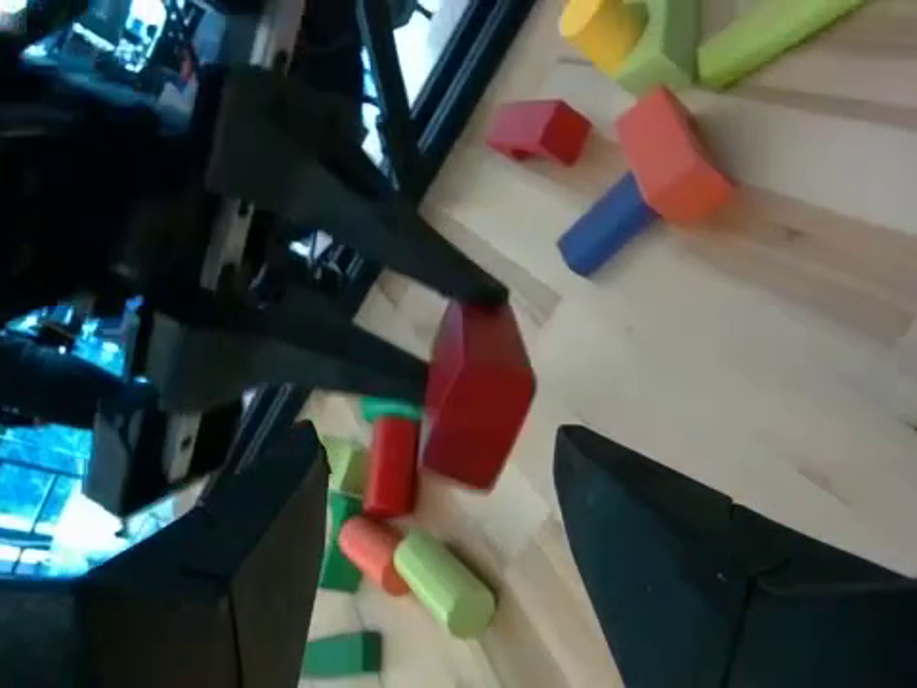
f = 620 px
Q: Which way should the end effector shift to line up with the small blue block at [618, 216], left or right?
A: Pretty sure it's right.
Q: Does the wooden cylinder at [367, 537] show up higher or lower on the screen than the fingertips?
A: The wooden cylinder at [367, 537] is lower in the image.
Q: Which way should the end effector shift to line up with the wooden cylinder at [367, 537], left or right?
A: Pretty sure it's left.
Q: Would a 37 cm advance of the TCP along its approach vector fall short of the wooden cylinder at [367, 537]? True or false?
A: false
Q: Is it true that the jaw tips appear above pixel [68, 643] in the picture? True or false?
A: True.
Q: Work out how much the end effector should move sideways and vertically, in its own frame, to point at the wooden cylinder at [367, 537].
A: Shift 21 mm left and 187 mm down.
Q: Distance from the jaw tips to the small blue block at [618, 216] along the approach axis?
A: Looks like 222 mm.
